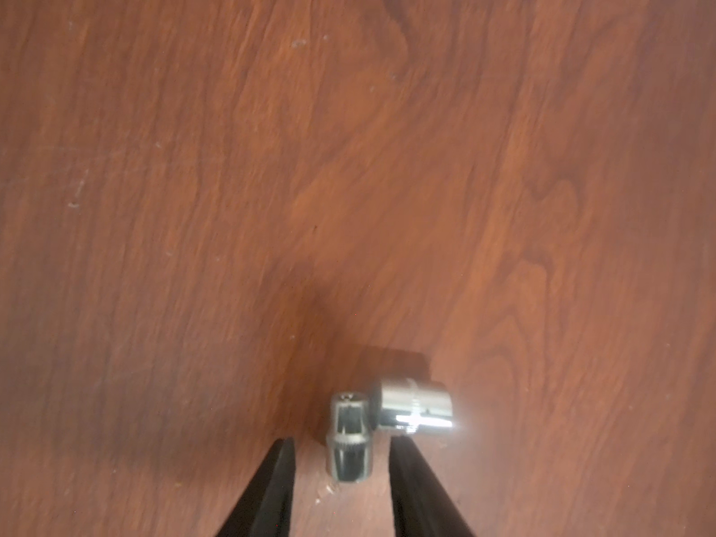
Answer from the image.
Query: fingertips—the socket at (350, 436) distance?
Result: 0.4 cm.
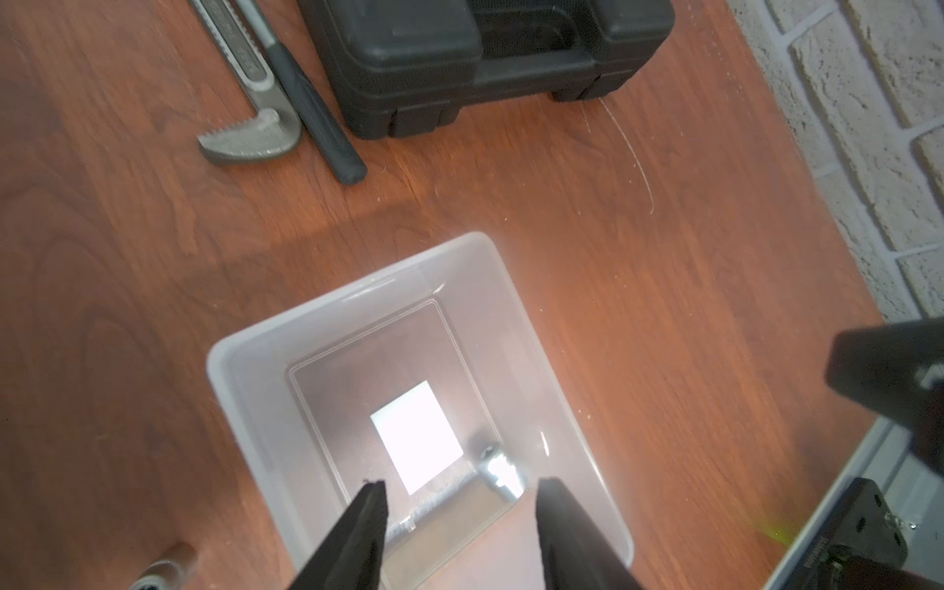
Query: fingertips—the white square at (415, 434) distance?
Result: 9.9 cm.
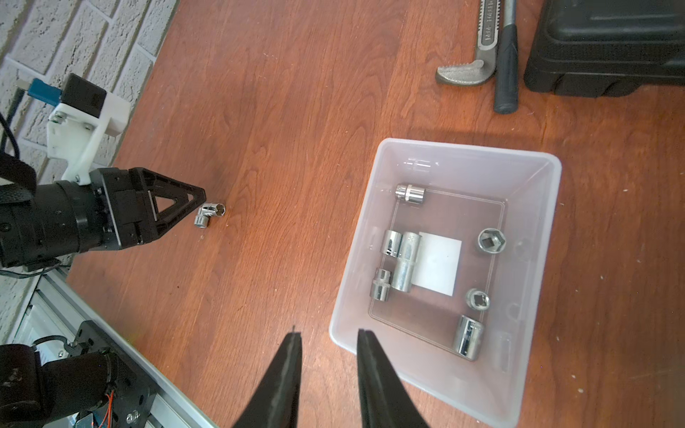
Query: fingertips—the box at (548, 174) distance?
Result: 15.6 cm.
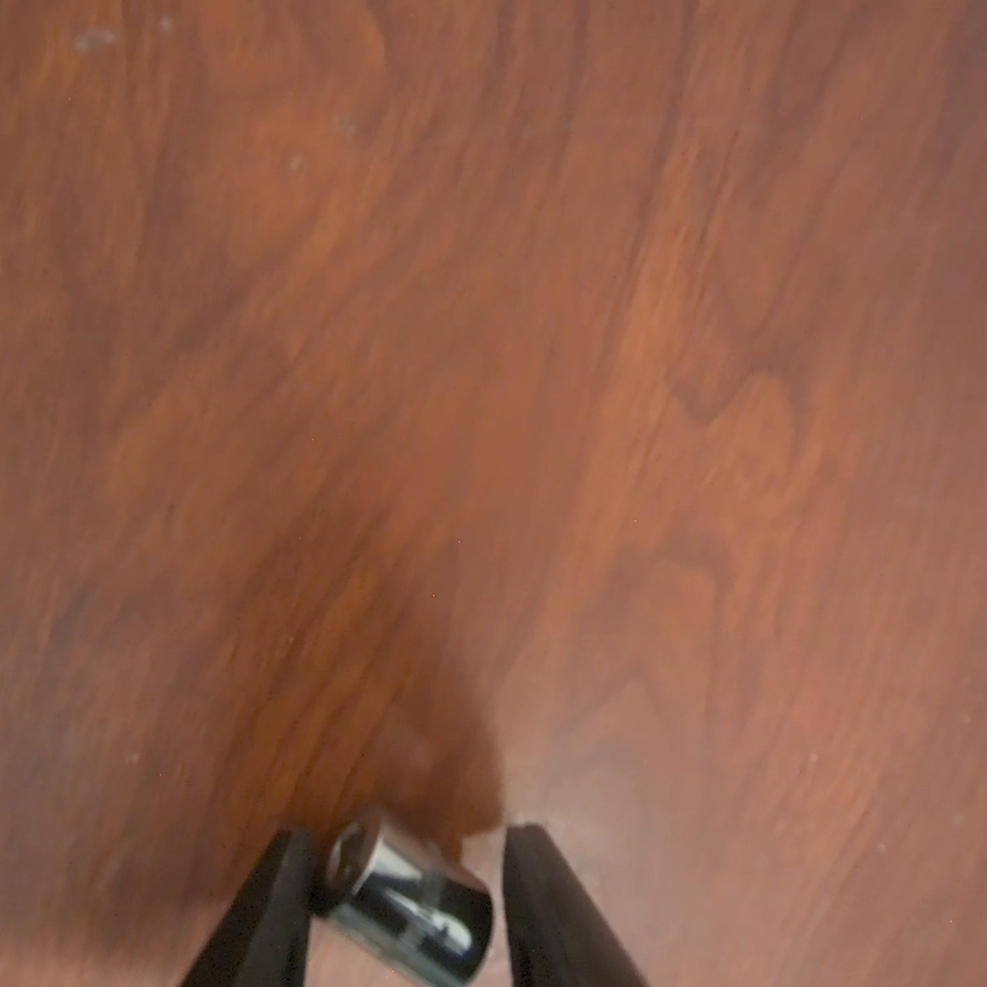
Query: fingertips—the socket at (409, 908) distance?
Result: 1.2 cm.
